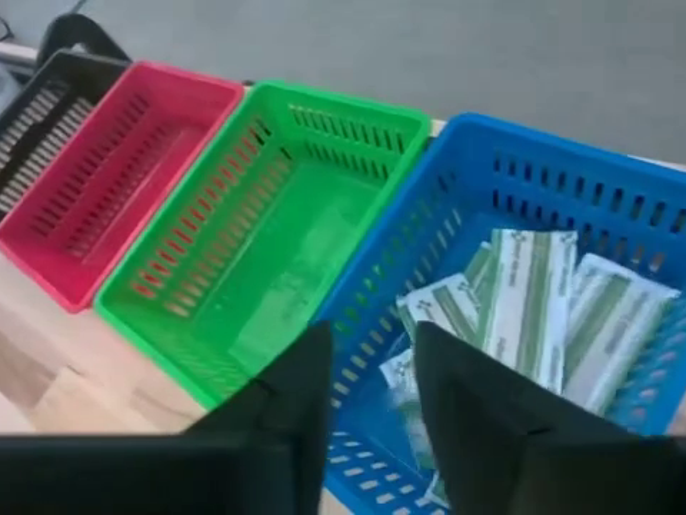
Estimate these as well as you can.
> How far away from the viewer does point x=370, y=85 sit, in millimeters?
1551 mm.
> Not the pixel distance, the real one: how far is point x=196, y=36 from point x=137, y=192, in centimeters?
203.0 cm.
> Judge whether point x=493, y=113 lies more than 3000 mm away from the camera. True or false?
False.
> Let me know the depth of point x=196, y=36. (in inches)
81.1 in.
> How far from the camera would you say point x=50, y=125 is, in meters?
0.378 m.
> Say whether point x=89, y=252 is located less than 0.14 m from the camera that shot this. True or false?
False.
